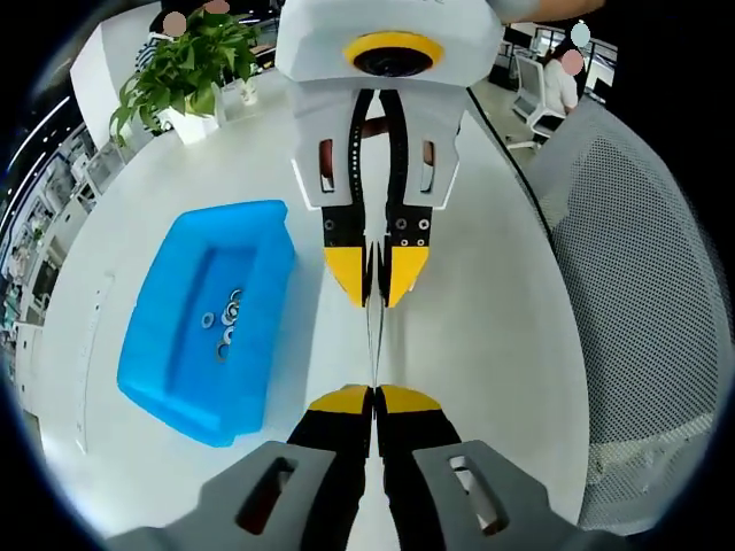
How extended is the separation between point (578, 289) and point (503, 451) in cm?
18.3

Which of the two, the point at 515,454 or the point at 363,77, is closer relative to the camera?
the point at 363,77

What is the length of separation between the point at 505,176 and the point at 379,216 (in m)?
0.184

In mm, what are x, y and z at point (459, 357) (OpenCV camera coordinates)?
(60, 55, 152)

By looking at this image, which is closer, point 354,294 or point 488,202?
point 354,294

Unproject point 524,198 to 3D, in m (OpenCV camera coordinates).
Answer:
(0.180, -0.094, 0.237)

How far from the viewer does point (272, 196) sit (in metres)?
0.248

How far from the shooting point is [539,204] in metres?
0.235

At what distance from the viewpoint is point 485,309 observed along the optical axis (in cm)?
17.0

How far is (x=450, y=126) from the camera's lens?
0.316 ft

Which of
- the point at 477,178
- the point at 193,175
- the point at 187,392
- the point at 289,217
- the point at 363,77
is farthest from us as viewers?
the point at 193,175

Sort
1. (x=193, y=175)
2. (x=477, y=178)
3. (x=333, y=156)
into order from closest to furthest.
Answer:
(x=333, y=156), (x=477, y=178), (x=193, y=175)

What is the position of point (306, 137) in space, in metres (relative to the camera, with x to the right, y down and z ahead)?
(-0.031, -0.066, 0.098)

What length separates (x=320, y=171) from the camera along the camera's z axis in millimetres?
108

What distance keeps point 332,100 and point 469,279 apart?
158mm

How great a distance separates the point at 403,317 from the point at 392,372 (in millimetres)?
40

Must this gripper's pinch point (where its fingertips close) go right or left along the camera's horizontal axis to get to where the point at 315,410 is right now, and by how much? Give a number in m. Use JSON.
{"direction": "left", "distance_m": 0.025}

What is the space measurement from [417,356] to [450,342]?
26 mm

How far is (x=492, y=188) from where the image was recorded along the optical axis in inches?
9.63

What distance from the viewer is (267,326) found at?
14.9cm

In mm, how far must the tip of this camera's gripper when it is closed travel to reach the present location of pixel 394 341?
49

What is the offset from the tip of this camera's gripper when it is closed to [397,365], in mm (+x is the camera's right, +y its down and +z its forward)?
(13, 0, 36)

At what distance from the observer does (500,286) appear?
17.9cm

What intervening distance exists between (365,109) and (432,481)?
0.468ft

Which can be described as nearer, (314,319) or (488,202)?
(314,319)

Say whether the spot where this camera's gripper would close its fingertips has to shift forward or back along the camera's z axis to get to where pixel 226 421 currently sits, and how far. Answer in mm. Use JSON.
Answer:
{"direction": "back", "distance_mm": 27}

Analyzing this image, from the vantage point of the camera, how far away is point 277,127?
0.364m
